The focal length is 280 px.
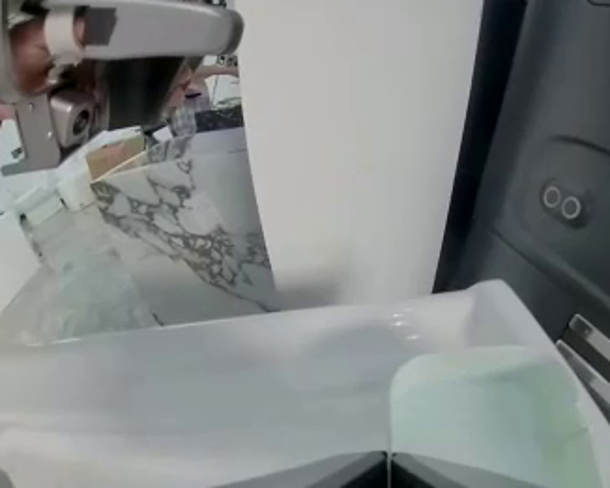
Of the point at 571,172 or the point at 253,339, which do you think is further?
the point at 571,172

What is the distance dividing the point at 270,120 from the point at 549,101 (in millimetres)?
282

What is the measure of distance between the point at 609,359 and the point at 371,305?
24.8 cm

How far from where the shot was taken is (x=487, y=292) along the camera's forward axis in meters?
0.16

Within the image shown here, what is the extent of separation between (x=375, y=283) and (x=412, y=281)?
0.06m

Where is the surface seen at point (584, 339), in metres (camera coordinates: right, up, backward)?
(0.274, -0.082, -0.179)

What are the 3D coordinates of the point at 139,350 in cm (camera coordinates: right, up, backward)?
(-11.3, -6.3, -17.6)

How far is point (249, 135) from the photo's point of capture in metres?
0.31

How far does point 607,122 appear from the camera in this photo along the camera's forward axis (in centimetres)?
15.3

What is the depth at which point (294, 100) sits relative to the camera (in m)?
0.29

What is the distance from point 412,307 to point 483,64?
325 mm

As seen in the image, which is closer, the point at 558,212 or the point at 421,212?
the point at 558,212

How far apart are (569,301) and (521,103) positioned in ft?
0.75

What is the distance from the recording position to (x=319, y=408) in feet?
0.46

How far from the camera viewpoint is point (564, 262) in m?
0.21

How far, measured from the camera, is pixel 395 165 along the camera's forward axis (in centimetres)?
32.2

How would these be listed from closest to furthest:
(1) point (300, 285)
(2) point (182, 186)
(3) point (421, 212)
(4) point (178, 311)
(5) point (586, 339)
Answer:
(5) point (586, 339) < (3) point (421, 212) < (1) point (300, 285) < (2) point (182, 186) < (4) point (178, 311)

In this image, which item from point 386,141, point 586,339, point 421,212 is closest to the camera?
point 586,339

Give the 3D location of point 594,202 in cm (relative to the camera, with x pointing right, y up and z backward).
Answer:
(24.8, 5.5, -17.3)

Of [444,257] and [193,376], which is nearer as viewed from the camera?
[193,376]

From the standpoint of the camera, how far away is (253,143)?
0.31 m

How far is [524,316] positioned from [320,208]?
10.17 inches

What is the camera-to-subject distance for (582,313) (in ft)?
0.60
